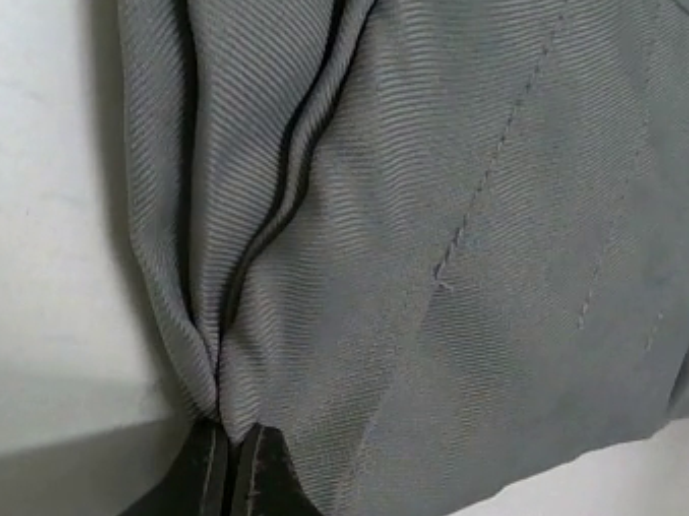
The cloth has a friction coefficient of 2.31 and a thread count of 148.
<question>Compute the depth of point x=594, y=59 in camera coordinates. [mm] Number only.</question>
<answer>202</answer>
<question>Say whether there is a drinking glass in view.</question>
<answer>No, there isn't.</answer>
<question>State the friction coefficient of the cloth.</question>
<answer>The friction coefficient of the cloth is 2.31.</answer>
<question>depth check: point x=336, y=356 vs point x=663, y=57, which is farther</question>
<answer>point x=663, y=57</answer>
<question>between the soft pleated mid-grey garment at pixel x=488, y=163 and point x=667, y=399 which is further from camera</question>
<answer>point x=667, y=399</answer>
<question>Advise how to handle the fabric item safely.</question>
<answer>Grip a fold gently and lift it slowly so the stitching doesn't snag or pull.</answer>
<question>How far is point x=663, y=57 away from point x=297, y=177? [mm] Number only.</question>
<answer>131</answer>
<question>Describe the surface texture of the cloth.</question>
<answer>It has a fine ribbed texture of closely spaced lines.</answer>
